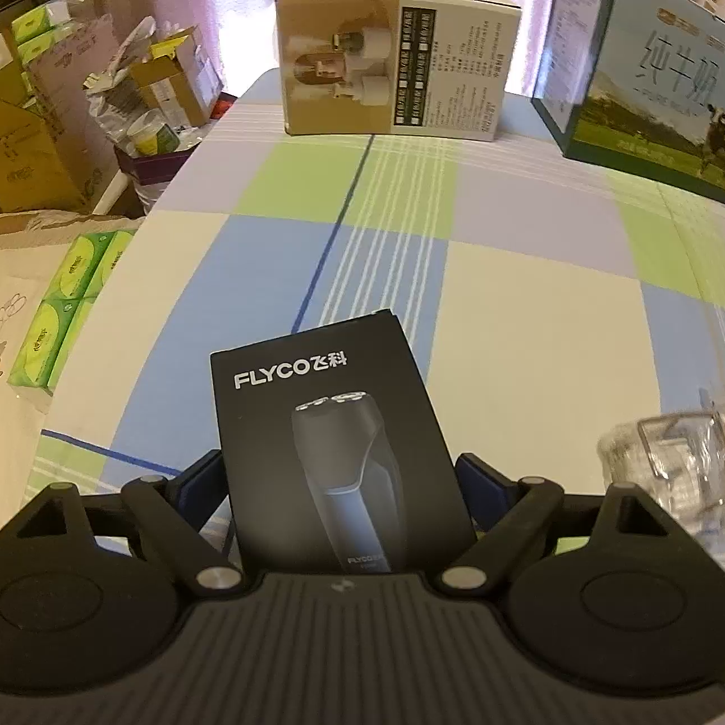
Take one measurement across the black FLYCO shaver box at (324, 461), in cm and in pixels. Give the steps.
True size ≈ 7.1 cm
Opposite edges: (229, 486), (440, 432)
Size in the image = sqrt((440 - 229)^2 + (486 - 432)^2) = 218 px
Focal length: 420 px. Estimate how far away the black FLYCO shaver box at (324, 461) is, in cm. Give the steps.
Depth = focal length * true size / size in the image = 420 * 7.1 / 218 = 13.7 cm
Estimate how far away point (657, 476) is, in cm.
14.5
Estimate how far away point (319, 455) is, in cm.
13.1
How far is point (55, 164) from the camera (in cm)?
65.2
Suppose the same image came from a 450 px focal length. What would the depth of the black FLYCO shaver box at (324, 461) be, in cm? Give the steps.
Depth = focal length * true size / size in the image = 450 * 7.1 / 218 = 14.7 cm
